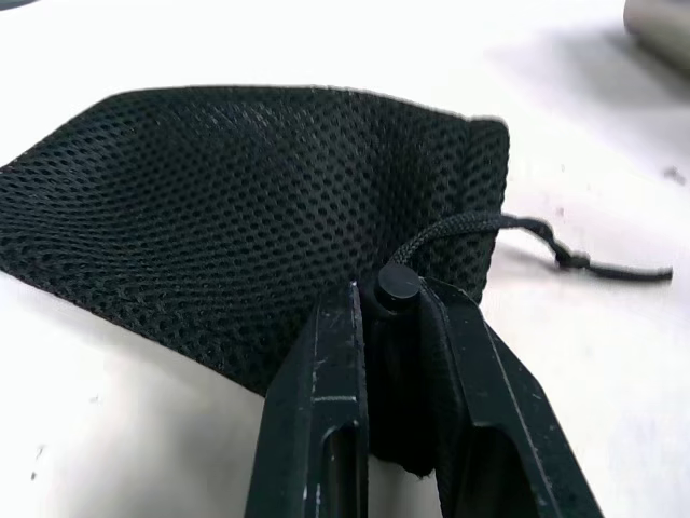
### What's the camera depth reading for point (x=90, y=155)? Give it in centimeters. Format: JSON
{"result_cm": 14.0}

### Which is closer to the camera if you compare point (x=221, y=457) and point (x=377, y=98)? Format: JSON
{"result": "point (x=221, y=457)"}

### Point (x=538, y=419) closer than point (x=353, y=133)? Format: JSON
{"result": true}

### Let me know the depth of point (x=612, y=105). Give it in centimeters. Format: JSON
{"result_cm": 17.9}

